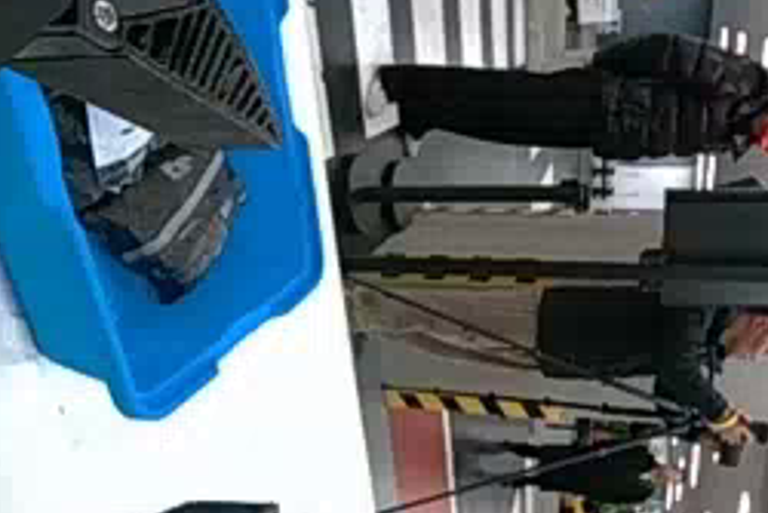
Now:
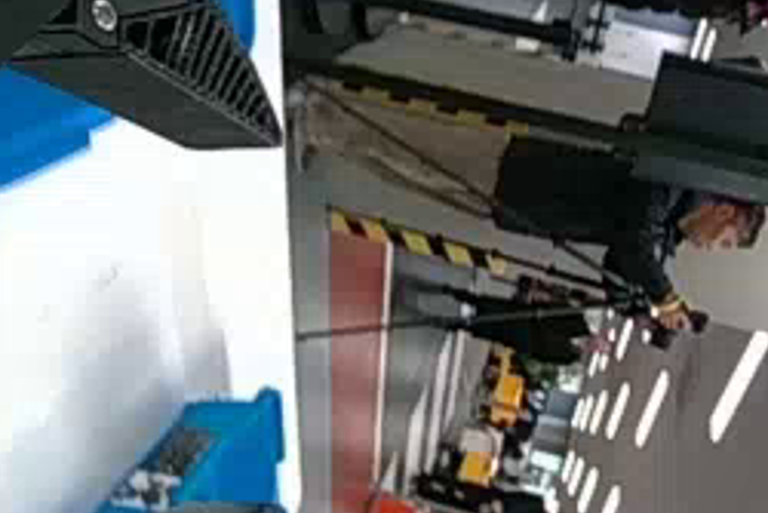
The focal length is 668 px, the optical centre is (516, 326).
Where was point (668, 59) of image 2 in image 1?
[673, 196]
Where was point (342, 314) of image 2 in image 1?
[409, 488]
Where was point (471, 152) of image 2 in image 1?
[508, 311]
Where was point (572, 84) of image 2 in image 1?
[589, 233]
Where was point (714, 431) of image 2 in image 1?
out of view
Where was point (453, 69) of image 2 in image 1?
[478, 240]
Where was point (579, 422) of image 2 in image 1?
out of view
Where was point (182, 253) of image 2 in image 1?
[278, 449]
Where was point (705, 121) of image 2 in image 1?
[719, 243]
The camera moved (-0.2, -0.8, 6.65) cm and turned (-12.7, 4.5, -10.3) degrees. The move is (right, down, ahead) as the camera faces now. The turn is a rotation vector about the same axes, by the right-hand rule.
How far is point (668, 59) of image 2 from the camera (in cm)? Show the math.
Same point in image 1: (673, 196)
Lens distortion: small
Corrected for the turn = (673, 196) rotated by (12.7, -4.5, 10.3) degrees = (662, 65)
Disparity in x = 662 − 668 = -6 px, too small to triangulate
Estimated depth ≈ 168.4 cm
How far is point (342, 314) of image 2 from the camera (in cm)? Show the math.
Same point in image 1: (409, 488)
Lens distortion: small
Corrected for the turn = (409, 488) rotated by (12.7, -4.5, 10.3) degrees = (344, 313)
Disparity in x = 344 − 342 = 2 px, too small to triangulate
Estimated depth ≈ 360.2 cm
